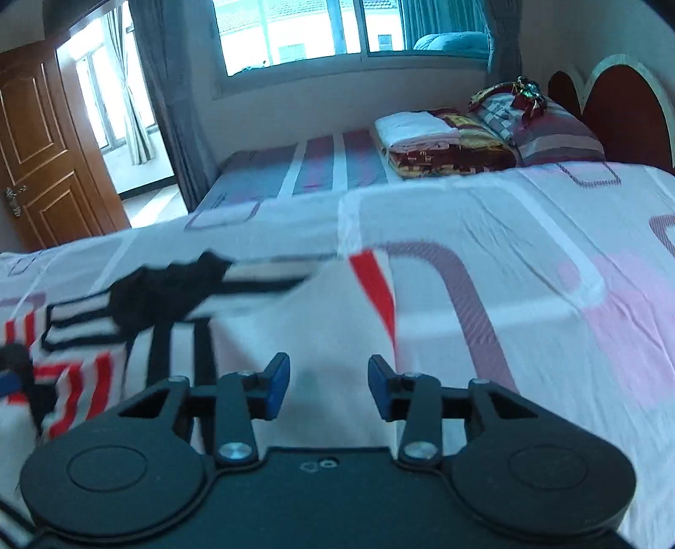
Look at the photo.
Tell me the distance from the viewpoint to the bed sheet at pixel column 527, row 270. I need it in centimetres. Roughly 24.7 centimetres.
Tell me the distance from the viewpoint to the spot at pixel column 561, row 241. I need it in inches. It's 10.5 inches away.
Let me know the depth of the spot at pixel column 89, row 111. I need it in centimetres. Depth: 247.9 centimetres.
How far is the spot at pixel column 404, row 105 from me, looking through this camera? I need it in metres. I'd estimate 1.541 metres.
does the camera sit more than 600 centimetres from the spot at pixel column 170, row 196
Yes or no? no
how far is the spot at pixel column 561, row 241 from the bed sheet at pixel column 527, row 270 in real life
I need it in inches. 3.1 inches
